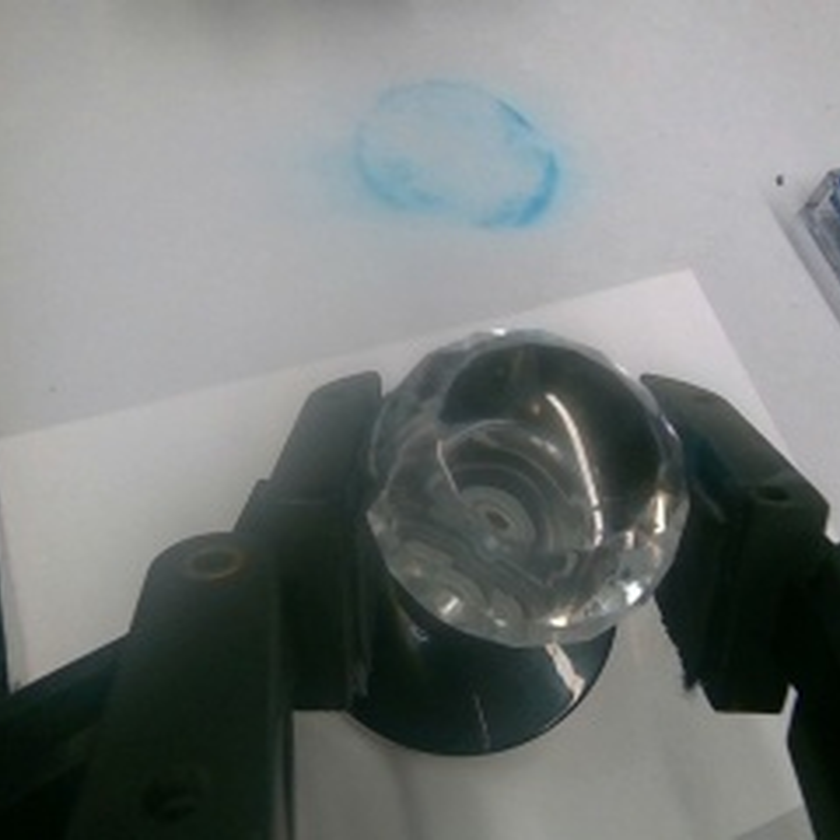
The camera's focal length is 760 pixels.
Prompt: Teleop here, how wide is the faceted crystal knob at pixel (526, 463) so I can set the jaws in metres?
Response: About 0.035 metres.

